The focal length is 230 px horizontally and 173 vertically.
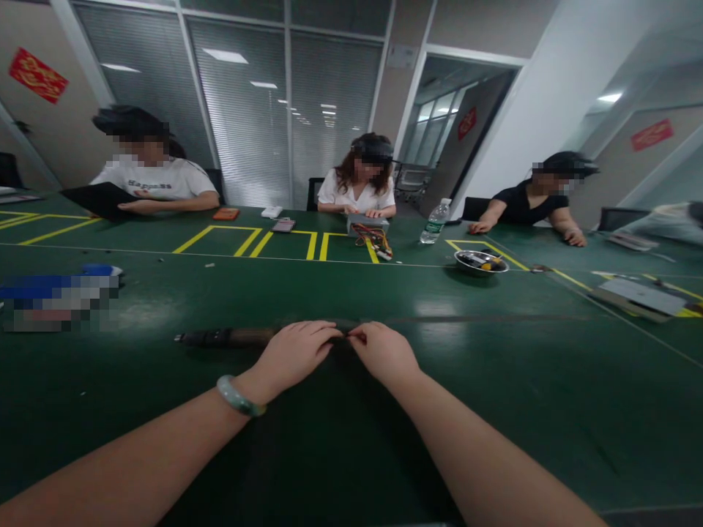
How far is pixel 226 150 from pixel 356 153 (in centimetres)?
235.3

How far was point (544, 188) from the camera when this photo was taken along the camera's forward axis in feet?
4.038

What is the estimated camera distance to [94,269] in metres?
0.510

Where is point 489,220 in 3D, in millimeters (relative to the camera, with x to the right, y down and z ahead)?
(686, -286, 1147)

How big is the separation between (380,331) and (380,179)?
105.1 centimetres

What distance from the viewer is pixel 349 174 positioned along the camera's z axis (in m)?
1.105

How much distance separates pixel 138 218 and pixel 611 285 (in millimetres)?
1657

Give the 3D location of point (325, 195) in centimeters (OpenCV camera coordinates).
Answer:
(-14.3, -48.9, 120.9)

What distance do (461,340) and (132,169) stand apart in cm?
154.5

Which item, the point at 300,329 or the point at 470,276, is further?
the point at 470,276

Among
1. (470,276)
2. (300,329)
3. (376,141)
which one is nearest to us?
(300,329)

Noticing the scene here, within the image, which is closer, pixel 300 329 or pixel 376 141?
pixel 300 329

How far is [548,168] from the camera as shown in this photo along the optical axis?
1.185 metres

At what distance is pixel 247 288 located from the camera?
1.766ft

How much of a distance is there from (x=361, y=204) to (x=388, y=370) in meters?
1.107

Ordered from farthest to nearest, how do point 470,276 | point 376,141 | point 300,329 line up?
point 376,141
point 470,276
point 300,329

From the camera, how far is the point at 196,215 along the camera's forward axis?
3.452ft

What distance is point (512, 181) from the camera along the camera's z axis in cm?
237.0

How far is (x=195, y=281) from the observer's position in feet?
1.807

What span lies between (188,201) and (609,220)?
3.136m

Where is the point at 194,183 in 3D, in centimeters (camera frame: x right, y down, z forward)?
(-74.5, -50.3, 104.0)

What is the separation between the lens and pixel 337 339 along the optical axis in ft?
1.313
